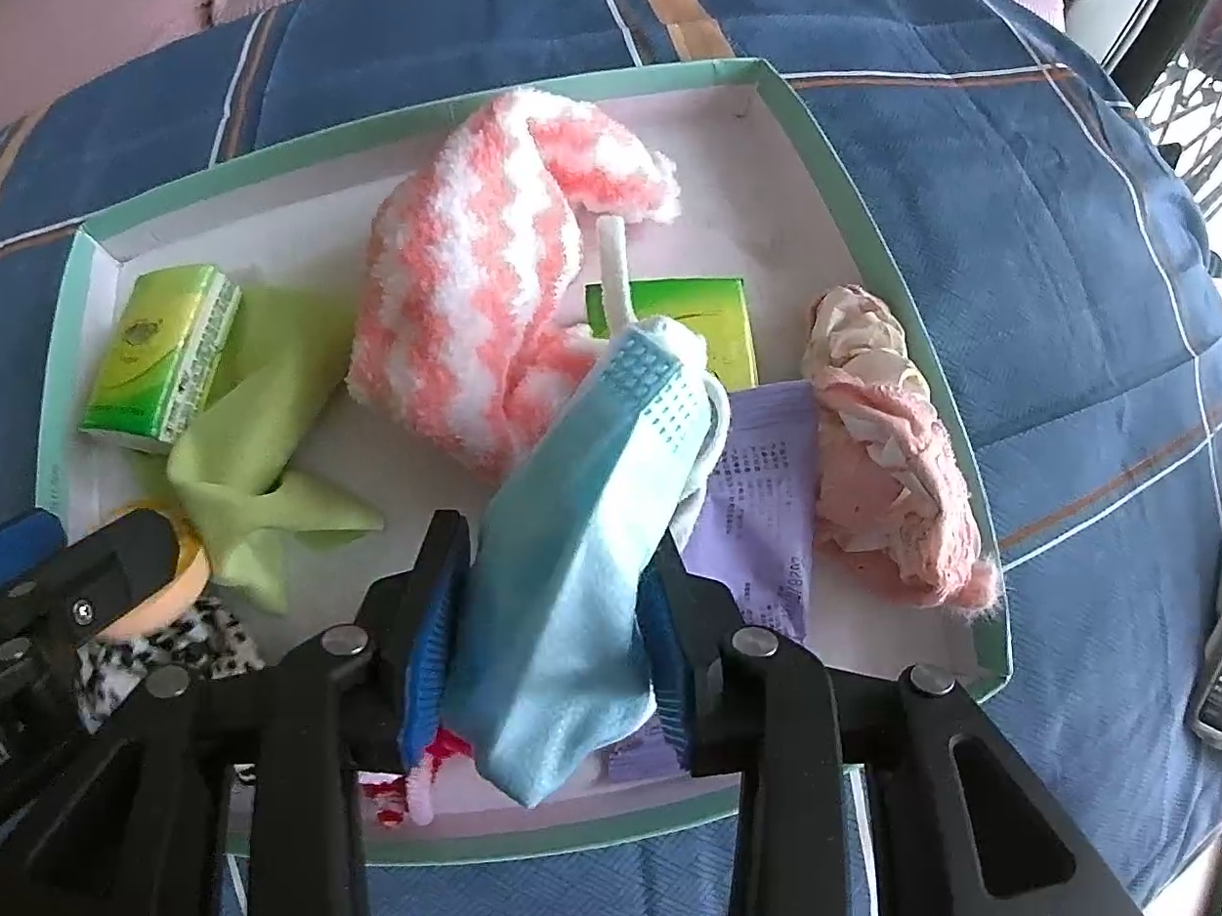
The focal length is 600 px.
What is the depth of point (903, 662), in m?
0.139
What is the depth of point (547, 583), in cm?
8.8
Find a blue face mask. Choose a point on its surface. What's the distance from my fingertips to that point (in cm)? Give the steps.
Where the fingertips would meet: at (544, 535), depth ≈ 12.9 cm
Blue face mask: at (550, 675), depth ≈ 8.5 cm
Ahead = object depth - fingertip depth = 8.5 - 12.9 = -4.4 cm
Right of the fingertips ≈ 0.1 cm
Down from the fingertips ≈ 1.1 cm
Distance = √(ahead² + right² + down²) = √((-4.4)² + 0.1² + 1.1²) = 4.5 cm
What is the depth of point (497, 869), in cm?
12.7
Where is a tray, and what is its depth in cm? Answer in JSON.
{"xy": [773, 208], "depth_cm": 20.1}
